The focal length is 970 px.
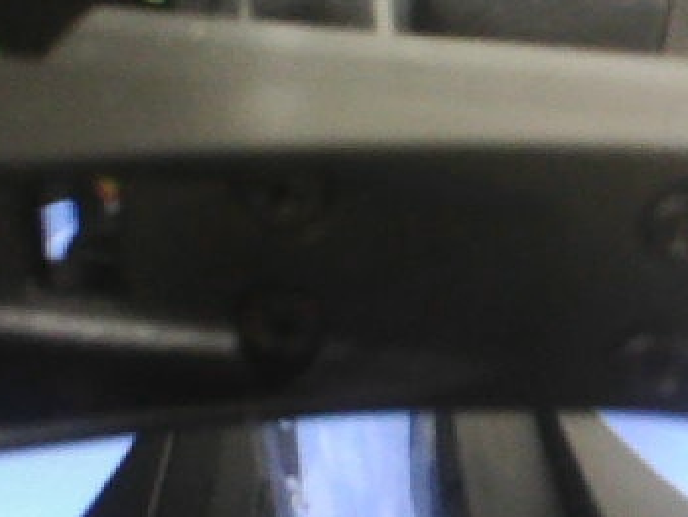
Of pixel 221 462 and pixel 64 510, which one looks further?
pixel 64 510

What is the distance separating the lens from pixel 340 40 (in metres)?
0.06

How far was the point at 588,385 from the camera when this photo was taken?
0.07m

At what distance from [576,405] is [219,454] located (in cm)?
3.6

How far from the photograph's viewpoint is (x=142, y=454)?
0.09 metres

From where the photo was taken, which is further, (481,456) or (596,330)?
(481,456)

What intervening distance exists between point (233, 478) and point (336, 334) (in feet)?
0.10

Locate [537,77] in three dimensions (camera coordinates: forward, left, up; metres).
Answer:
(0.061, -0.012, 0.011)

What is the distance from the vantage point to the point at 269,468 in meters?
0.09

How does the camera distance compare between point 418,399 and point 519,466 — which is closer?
point 418,399

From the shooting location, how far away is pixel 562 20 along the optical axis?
8.9 centimetres

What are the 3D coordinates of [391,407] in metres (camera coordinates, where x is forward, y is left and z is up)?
(0.066, -0.003, -0.010)

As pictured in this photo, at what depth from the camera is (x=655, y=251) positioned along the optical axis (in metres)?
0.06

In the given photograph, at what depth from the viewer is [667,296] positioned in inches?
2.48

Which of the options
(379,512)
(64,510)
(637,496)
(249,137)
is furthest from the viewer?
(64,510)

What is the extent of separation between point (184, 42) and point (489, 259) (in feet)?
0.08

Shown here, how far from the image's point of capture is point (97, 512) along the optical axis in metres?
0.08

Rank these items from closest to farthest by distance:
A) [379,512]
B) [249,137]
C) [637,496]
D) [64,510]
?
[249,137]
[637,496]
[379,512]
[64,510]

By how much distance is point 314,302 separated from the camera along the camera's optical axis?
6.1 centimetres

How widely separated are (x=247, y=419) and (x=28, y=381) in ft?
0.04

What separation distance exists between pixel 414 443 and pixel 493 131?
51 millimetres

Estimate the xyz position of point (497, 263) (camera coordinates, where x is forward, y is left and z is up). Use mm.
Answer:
(61, -10, 0)
